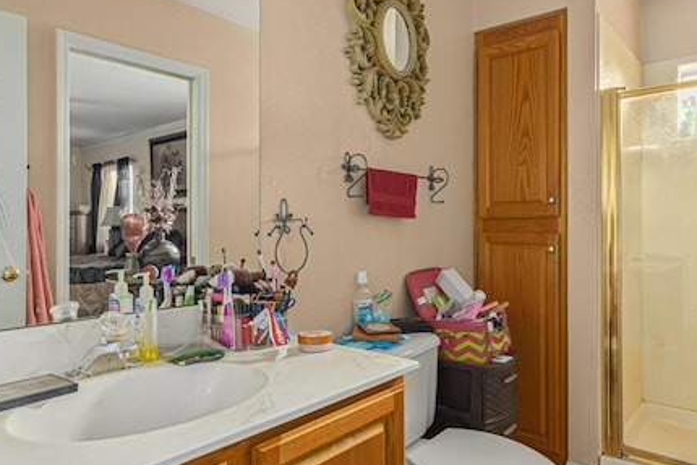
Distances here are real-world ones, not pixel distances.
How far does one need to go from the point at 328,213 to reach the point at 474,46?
146 centimetres

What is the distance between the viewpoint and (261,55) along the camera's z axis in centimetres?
164

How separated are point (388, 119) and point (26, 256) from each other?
1.40m

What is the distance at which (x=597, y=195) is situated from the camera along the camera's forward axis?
232 centimetres

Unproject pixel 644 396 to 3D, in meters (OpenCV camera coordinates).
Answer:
(1.57, 0.87, 2.68)

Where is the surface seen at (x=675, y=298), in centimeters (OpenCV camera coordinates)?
(166, 34, 255)

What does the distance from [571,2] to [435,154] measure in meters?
0.96

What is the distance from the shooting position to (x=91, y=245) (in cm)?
128

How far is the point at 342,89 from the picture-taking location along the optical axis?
195 centimetres

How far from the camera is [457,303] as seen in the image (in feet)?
7.48

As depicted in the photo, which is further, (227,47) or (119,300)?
(227,47)

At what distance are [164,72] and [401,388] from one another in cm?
105

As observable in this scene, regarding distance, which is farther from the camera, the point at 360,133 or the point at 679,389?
the point at 679,389

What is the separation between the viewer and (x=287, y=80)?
1733mm

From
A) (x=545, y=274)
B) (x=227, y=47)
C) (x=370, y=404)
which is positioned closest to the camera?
(x=370, y=404)

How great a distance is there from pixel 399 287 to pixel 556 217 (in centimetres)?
87

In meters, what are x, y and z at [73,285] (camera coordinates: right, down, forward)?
(-0.65, 0.13, 1.24)

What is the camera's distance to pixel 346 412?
3.61ft

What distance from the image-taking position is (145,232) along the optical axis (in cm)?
139

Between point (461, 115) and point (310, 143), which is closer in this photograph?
point (310, 143)

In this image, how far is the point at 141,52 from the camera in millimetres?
1362

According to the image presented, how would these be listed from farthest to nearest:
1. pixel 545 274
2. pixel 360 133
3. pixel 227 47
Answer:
pixel 545 274 → pixel 360 133 → pixel 227 47

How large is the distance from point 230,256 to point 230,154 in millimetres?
308
